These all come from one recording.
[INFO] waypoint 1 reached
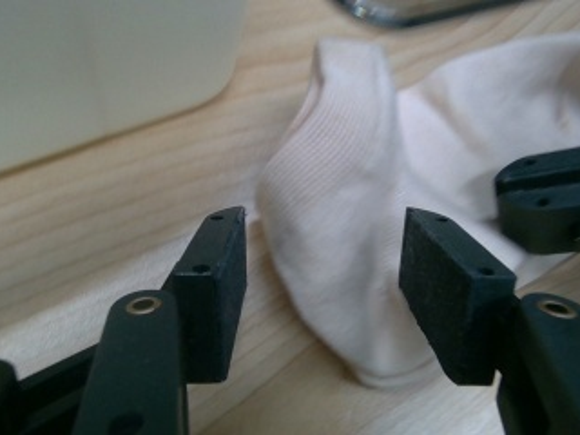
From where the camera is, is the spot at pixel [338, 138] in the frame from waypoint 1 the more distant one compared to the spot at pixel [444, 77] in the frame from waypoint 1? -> No.
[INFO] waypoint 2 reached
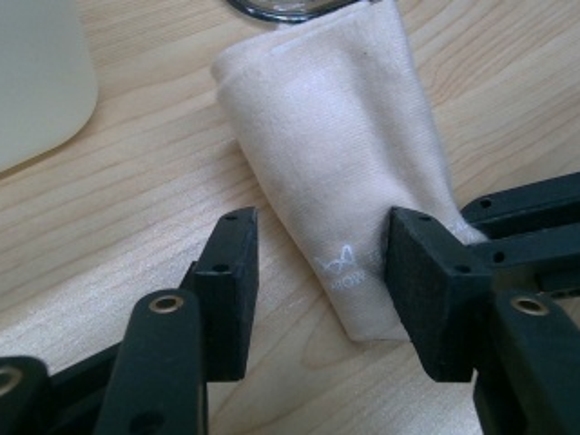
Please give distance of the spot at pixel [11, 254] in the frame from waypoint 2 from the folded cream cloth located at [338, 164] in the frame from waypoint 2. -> About 9.4 centimetres.
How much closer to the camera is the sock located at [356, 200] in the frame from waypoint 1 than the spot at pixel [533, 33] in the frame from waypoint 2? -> 9.9 centimetres.
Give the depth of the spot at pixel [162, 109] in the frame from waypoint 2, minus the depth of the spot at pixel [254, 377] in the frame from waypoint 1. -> 4.1 centimetres.
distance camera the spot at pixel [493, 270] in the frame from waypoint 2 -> About 9.2 centimetres.
